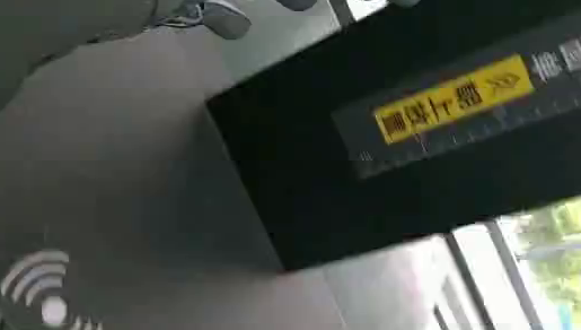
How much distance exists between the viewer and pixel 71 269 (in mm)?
238

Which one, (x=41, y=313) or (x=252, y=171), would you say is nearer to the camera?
(x=41, y=313)

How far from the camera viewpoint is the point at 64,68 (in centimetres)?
27.1

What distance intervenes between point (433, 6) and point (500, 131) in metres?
0.080

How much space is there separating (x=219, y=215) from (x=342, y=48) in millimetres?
138

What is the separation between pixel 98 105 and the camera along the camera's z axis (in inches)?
11.08

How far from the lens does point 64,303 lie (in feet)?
0.754

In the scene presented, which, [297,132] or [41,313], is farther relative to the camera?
[297,132]

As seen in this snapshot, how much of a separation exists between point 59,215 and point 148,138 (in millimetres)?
79

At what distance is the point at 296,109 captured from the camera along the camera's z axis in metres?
0.324

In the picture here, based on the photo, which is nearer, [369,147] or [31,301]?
[31,301]

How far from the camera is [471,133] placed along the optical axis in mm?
274

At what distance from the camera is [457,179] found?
28.6cm

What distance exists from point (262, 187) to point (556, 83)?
8.00 inches

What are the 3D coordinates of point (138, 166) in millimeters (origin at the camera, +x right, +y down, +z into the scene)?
(-90, 0, 291)

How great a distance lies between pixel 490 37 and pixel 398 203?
0.115 m

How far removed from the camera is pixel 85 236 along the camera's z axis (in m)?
0.248

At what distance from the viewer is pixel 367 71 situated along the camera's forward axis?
293 mm

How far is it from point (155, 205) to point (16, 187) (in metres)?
0.079

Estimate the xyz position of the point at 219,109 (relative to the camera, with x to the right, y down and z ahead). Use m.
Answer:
(-0.052, -0.041, 0.355)

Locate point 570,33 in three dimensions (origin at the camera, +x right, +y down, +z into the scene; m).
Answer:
(0.144, -0.067, 0.236)
